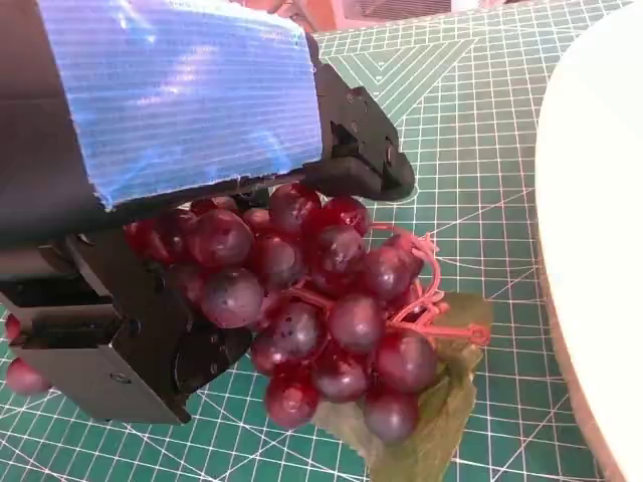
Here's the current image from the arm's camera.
Point to a green leaf. -> x=432, y=423
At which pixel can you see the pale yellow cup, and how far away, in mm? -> I don't see any pale yellow cup in this image.
